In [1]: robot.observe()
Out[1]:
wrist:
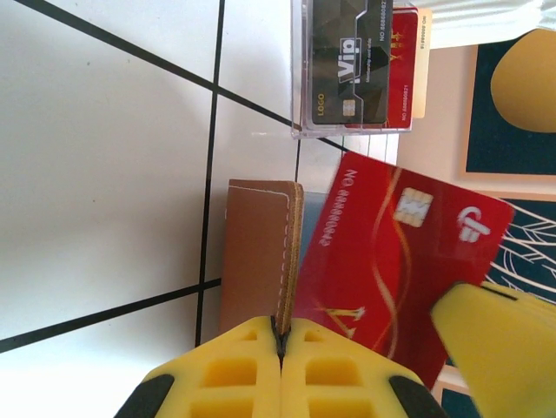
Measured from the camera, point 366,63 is 242 millimetres away.
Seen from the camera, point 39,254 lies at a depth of 106 millimetres.
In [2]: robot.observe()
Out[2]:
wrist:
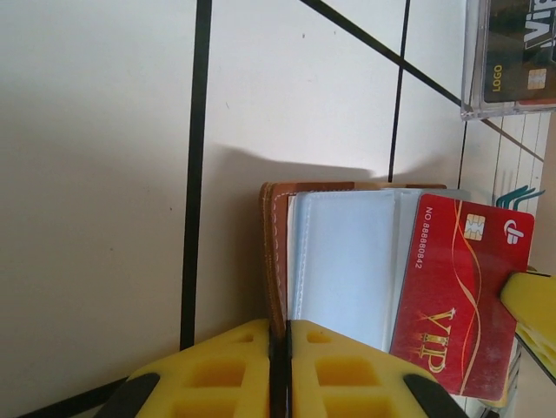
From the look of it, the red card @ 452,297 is 150 millimetres from the camera.
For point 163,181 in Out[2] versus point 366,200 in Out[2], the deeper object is point 366,200 in Out[2].
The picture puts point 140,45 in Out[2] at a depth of 67 millimetres.
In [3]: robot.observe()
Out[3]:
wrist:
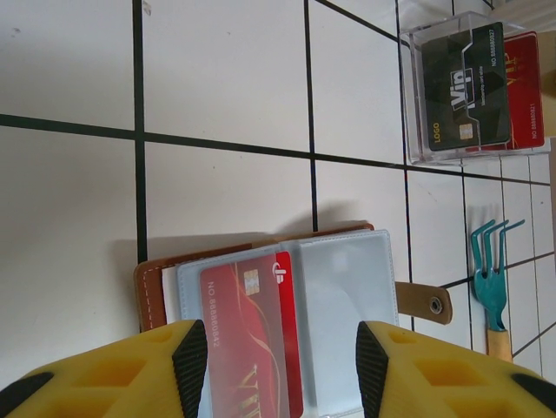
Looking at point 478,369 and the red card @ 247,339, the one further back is the red card @ 247,339.
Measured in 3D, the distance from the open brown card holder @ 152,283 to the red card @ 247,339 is 49 millimetres.
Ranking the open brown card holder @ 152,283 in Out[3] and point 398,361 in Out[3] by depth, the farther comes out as the open brown card holder @ 152,283 in Out[3].
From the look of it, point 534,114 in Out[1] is 557 millimetres from the camera.
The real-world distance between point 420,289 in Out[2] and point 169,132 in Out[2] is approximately 125 millimetres.
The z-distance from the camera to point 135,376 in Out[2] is 63 millimetres.
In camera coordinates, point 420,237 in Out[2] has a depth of 150 millimetres.
